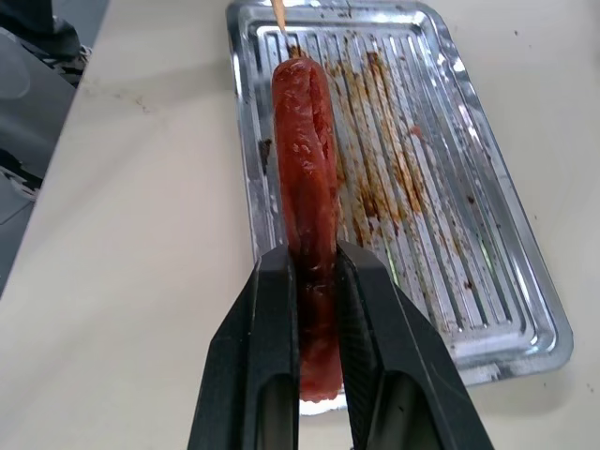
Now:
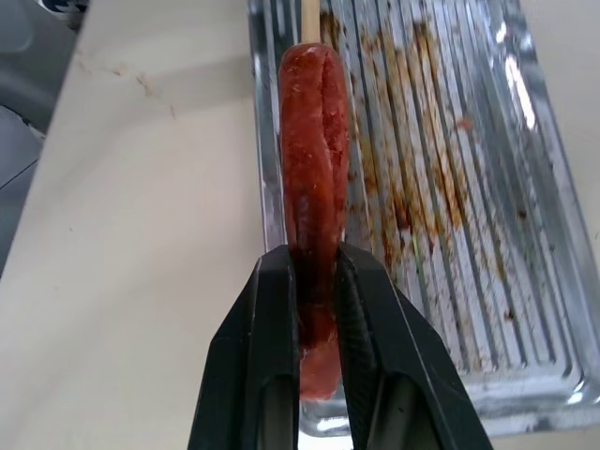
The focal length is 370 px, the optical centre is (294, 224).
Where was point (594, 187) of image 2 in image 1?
[528, 177]
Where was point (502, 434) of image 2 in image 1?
[471, 384]
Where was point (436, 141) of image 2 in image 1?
[393, 144]
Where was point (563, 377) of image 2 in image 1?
[520, 333]
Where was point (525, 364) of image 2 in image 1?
[486, 324]
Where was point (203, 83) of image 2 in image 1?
[193, 103]
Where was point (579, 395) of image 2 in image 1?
[535, 346]
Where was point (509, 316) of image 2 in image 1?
[468, 285]
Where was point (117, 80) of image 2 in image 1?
[118, 102]
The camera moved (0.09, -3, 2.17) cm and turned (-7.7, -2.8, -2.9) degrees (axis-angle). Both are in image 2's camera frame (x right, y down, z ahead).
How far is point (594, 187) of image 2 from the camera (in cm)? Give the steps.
In image 1: (528, 177)
Lens distortion: small
With the camera's turn undone = (528, 177) rotated by (7.7, 2.8, 2.9) degrees = (564, 136)
Disparity in y = 136 - 187 = -51 px
Pixels from centre = 136 - 224 = -88 px
Depth = (focal length * move down - pixels from centre * move ahead) / disparity = (370 * (-3) - (-88) * 2.17) / (-51) = (-1110 - (-190.96)) / (-51) = -919.04 / (-51) = 18.0 cm
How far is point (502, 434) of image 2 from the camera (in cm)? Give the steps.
In image 1: (471, 384)
Lens distortion: small
With the camera's turn undone = (471, 384) rotated by (7.7, 2.8, 2.9) degrees = (477, 340)
Disparity in y = 340 - 434 = -94 px
Pixels from centre = 340 - 224 = 116 px
Depth = (focal length * move down - pixels from centre * move ahead) / disparity = (370 * (-3) - 116 * 2.17) / (-94) = (-1110 - 251.72) / (-94) = -1361.72 / (-94) = 14.5 cm
